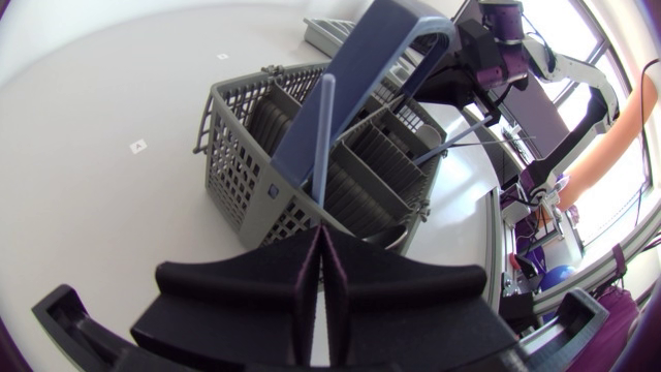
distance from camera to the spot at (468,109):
40.7 in
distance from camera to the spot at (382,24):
3.1 in
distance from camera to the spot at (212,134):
6.2 in
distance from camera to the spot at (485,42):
7.5 in
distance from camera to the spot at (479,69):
8.7 in
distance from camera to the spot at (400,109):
11.1 in
